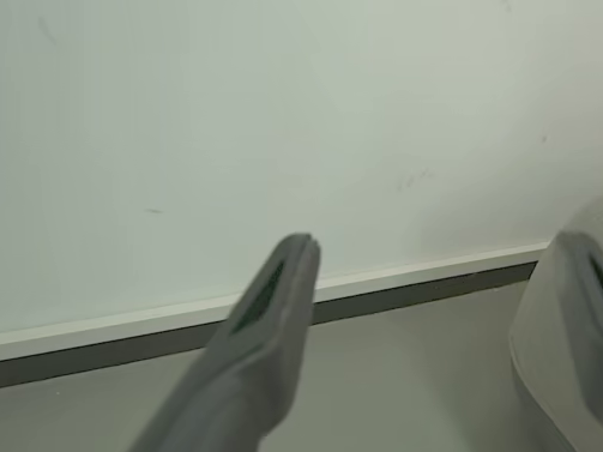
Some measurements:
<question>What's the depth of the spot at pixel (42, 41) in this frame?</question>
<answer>0.496 metres</answer>
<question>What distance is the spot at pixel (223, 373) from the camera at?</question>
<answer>0.080 metres</answer>
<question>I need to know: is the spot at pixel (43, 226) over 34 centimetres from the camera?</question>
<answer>Yes</answer>
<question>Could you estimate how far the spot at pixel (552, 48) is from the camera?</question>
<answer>0.656 metres</answer>
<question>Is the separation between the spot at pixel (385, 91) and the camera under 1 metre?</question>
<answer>Yes</answer>
